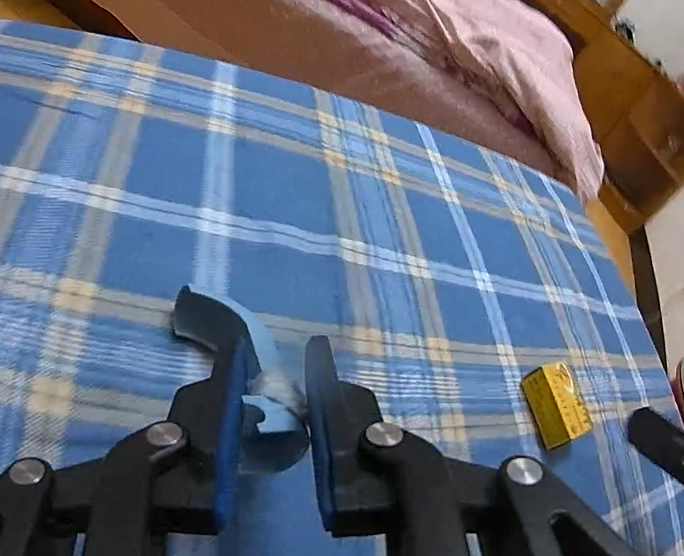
Query: What's the depth to the blue plaid cloth at column 64, row 200? Roughly is fine.
Result: 153mm.
Query: Work out how far the spot at column 216, row 151 is from the camera's viewpoint. Roughly is fine.
Result: 209mm.
Query: From where this photo was taken, how far away is the curled light-blue scrap at column 276, row 430? Roughly is fine.
Result: 102mm.
Query: Quick one: how much further out is the spot at column 566, row 71 than the spot at column 383, row 462? Roughly is fine.
Result: 1169mm.
